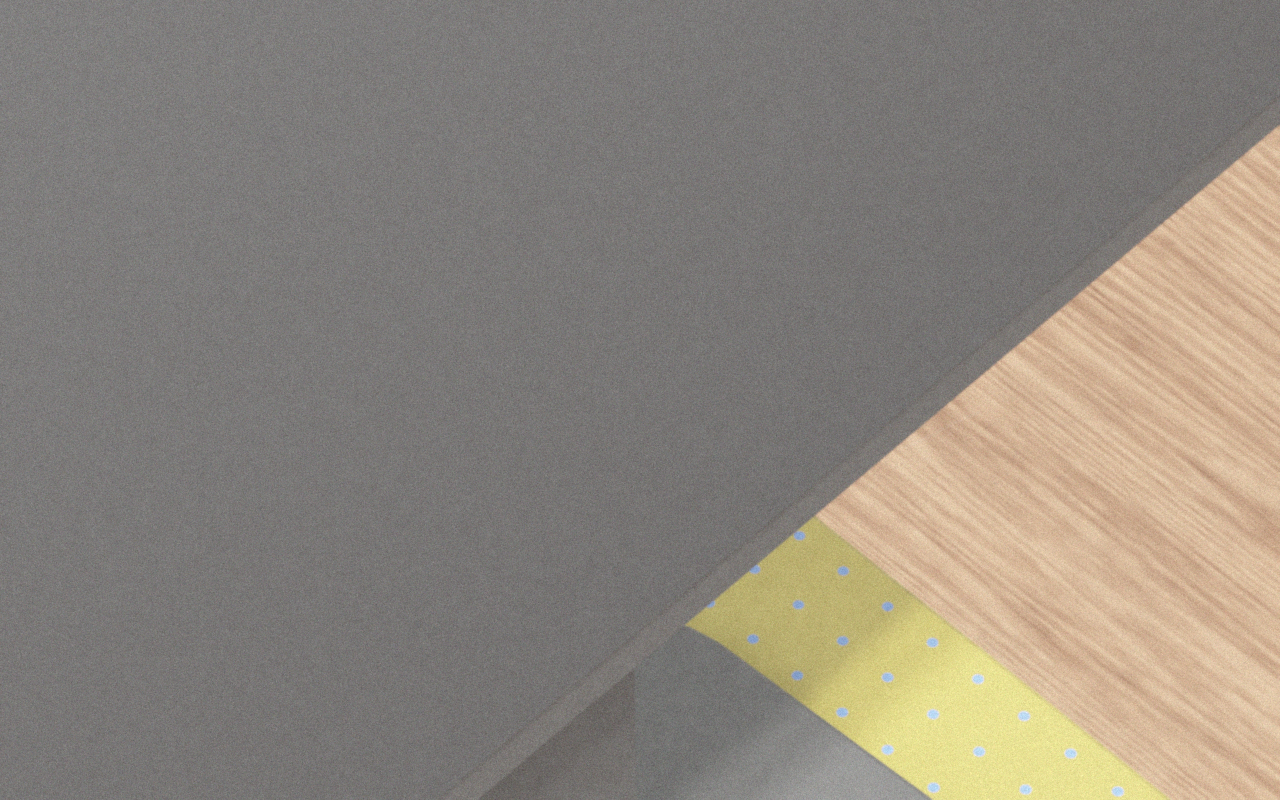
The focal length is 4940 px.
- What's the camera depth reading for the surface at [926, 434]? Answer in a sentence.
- Relative to the camera, the surface at [926, 434] sits at a depth of 2.243 metres.
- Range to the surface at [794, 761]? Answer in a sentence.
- The camera sees the surface at [794, 761] at a depth of 1.077 metres.
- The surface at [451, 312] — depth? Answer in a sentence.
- Seen from the camera, the surface at [451, 312] lies at a depth of 0.806 metres.
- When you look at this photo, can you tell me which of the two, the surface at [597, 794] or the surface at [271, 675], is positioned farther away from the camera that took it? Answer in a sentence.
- Between the surface at [597, 794] and the surface at [271, 675], the object deeper in the scene is the surface at [597, 794].
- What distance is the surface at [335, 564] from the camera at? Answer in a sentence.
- The depth of the surface at [335, 564] is 0.822 metres.
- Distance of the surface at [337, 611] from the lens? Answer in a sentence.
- The surface at [337, 611] appears at a camera distance of 0.831 metres.
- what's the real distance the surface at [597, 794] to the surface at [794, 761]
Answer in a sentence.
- The distance from the surface at [597, 794] to the surface at [794, 761] is 0.117 metres.
